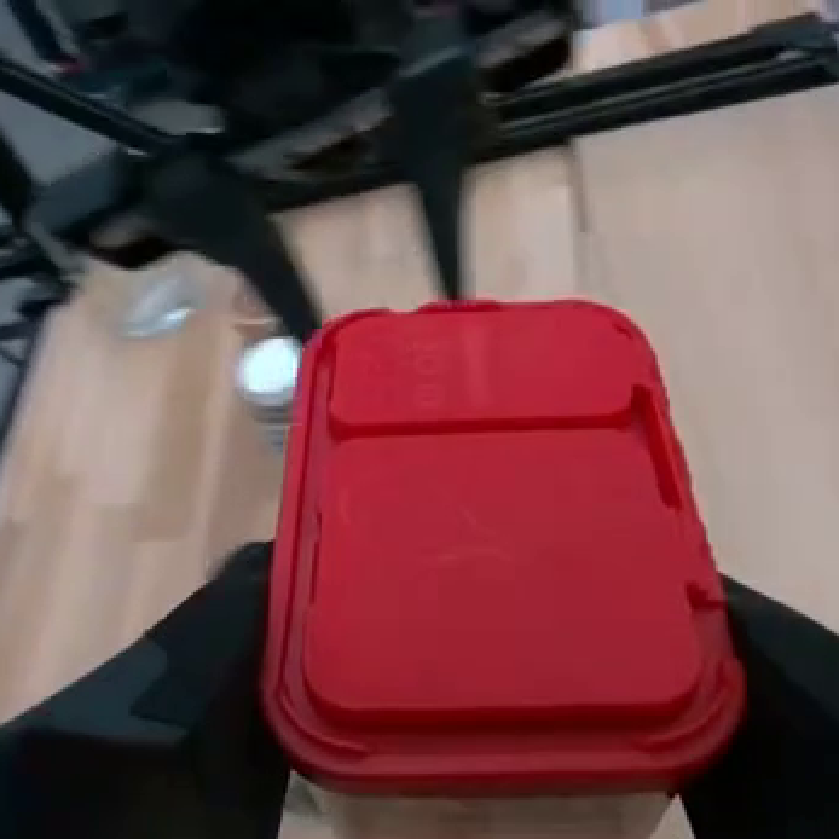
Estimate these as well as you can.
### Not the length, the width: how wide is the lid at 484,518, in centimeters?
About 5cm.

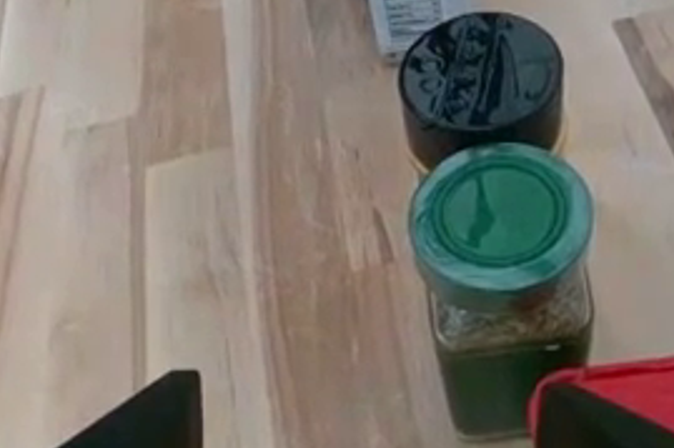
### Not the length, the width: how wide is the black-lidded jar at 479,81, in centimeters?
About 4cm.

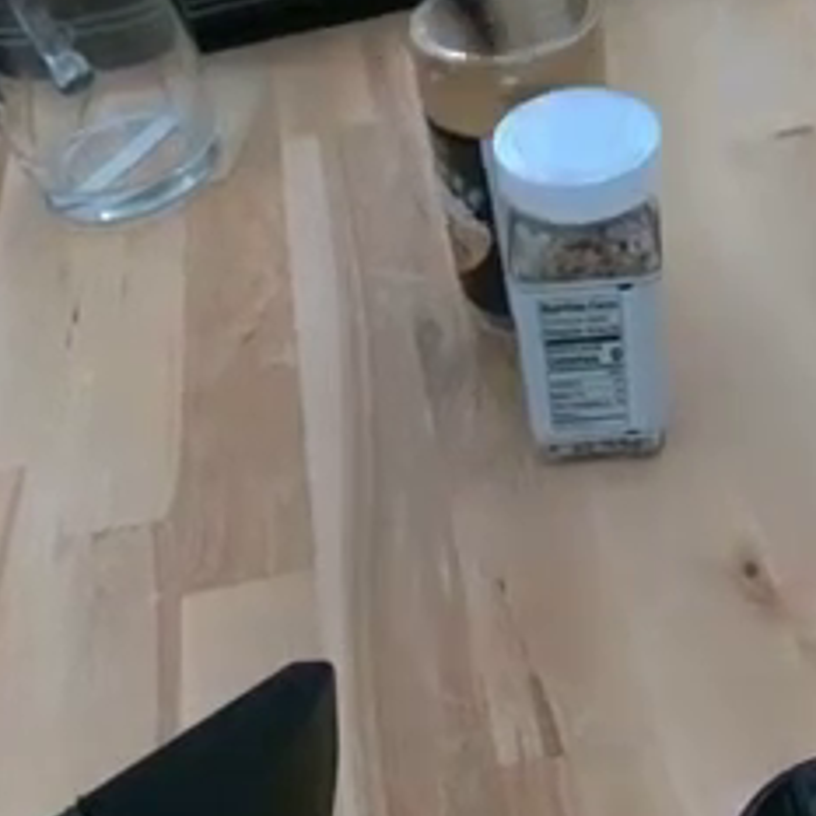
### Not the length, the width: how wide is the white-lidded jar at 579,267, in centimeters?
About 4cm.

